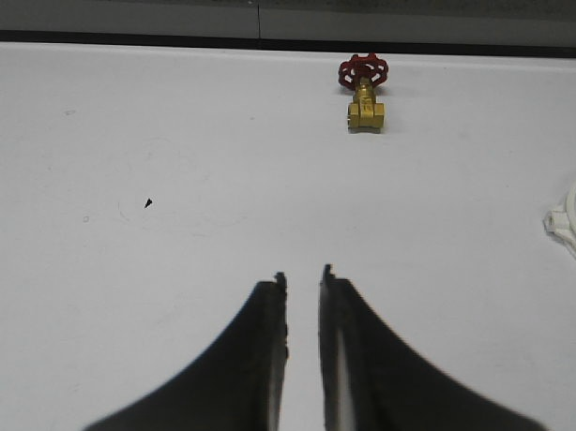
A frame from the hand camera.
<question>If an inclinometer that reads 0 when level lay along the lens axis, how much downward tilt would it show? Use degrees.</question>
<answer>53</answer>
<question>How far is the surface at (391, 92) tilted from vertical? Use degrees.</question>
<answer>90</answer>
